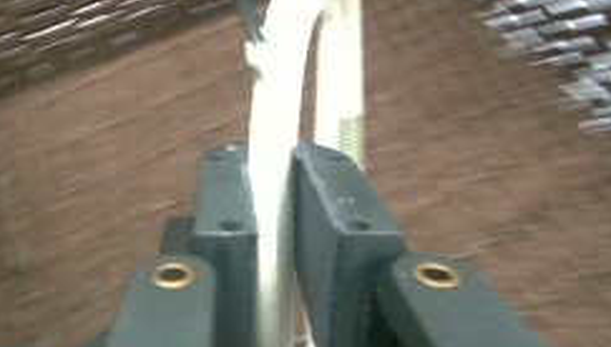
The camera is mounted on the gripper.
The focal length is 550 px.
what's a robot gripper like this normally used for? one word Grasping
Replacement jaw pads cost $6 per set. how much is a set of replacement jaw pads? A set costs $6.
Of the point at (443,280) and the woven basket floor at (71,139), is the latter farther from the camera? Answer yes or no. yes
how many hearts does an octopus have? three hearts
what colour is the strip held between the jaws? The strip is white.
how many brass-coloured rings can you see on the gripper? two rings
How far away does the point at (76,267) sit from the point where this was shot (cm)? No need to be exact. approx. 22 centimetres
